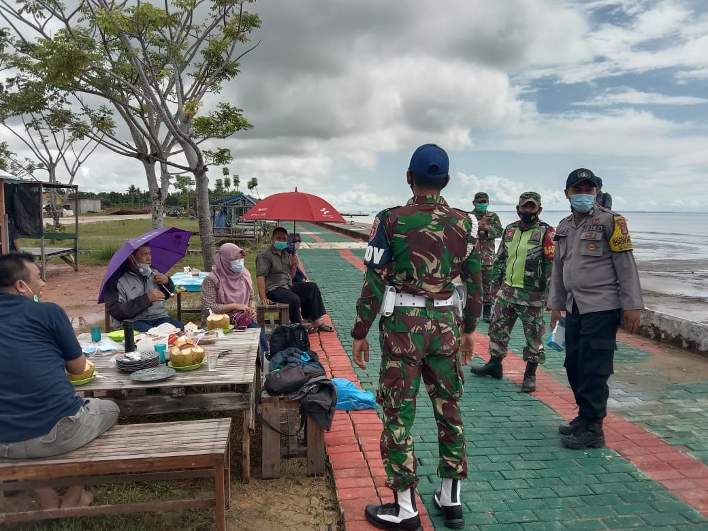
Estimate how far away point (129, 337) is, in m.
3.303
